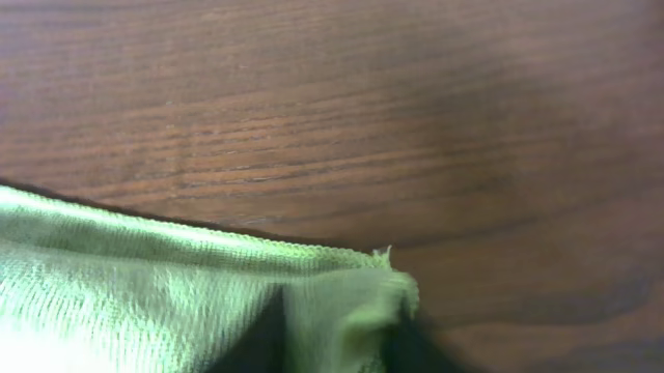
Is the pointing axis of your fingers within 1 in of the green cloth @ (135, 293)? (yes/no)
No
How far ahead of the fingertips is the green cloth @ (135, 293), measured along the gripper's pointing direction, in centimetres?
2.0
